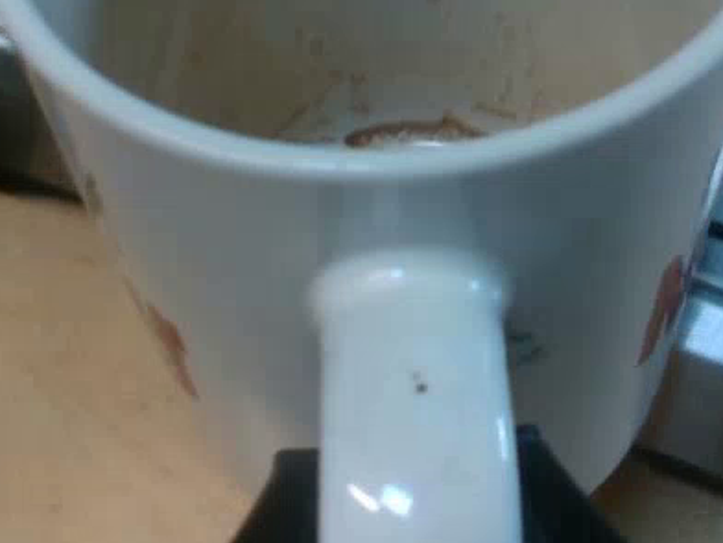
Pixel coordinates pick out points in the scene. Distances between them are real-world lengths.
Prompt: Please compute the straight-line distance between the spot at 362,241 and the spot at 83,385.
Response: 23 centimeters

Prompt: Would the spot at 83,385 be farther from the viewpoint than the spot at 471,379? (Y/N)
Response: Y

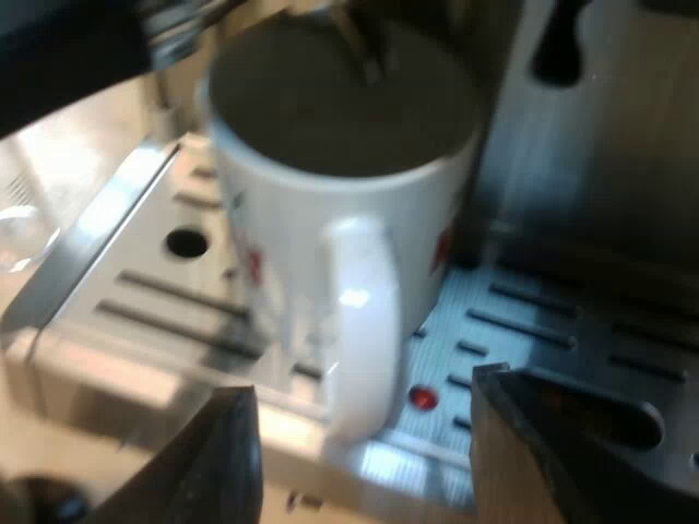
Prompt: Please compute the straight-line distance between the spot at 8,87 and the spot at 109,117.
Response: 29 centimeters

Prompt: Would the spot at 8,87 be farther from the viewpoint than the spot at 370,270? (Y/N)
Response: N

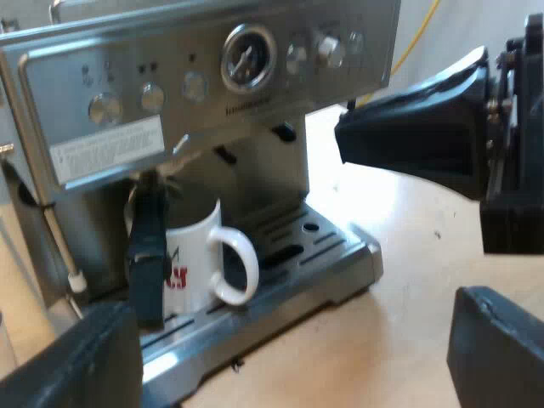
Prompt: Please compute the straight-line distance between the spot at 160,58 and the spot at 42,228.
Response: 21 centimeters

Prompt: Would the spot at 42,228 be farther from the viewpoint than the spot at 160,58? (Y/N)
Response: Y

